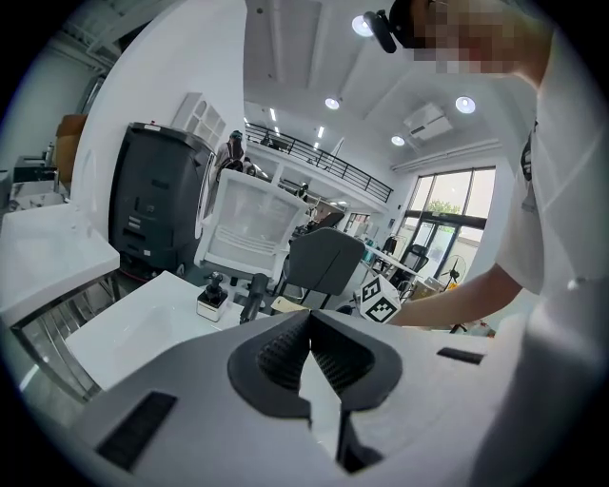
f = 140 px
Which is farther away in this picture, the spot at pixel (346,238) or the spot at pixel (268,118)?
the spot at pixel (268,118)

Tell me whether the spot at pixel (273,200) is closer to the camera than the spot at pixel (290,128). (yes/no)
yes

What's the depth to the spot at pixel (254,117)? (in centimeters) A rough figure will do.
446 centimetres

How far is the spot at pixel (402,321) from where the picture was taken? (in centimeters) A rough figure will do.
29 centimetres

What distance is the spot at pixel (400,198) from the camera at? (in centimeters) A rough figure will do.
506 centimetres

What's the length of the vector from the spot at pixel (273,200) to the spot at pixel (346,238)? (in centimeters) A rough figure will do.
41 centimetres

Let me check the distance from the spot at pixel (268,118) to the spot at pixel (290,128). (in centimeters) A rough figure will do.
98 centimetres

